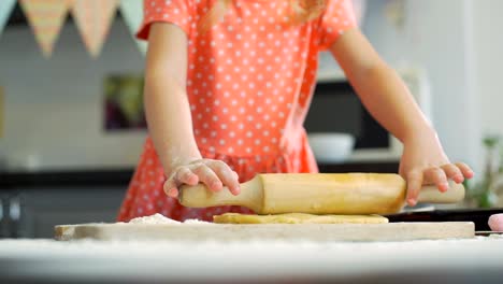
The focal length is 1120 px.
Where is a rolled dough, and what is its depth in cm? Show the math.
Pixel: (299, 217)
Edge pixels: (213, 217), (387, 219)
Size in pixels = sqrt((387 - 213)^2 + (219 - 217)^2) = 174 px
True size ≈ 21.4 cm
Distance = focal length * true size / size in pixels = 1120 * 21.4 / 174 = 137.7 cm
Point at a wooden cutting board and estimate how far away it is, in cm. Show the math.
Pixel: (268, 231)
Edge pixels: (55, 231), (474, 231)
Size in pixels = 474 - 55 = 419 px
True size ≈ 48.0 cm
Distance = focal length * true size / size in pixels = 1120 * 48.0 / 419 = 128.3 cm
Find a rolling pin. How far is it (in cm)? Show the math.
Pixel: (318, 193)
Edge pixels: (178, 195), (462, 193)
Size in pixels = sqrt((462 - 178)^2 + (195 - 193)^2) = 284 px
True size ≈ 36.2 cm
Distance = focal length * true size / size in pixels = 1120 * 36.2 / 284 = 142.8 cm
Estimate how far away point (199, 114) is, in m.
2.00
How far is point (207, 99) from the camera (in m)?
1.99
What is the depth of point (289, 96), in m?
2.02
